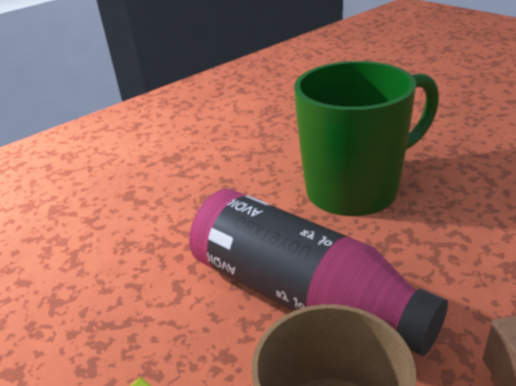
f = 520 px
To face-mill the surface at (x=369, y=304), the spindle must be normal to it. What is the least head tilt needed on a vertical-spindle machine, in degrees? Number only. 54
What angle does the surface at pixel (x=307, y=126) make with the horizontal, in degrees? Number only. 87
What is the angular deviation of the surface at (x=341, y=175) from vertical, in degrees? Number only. 4
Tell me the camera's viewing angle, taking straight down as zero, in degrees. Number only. 55
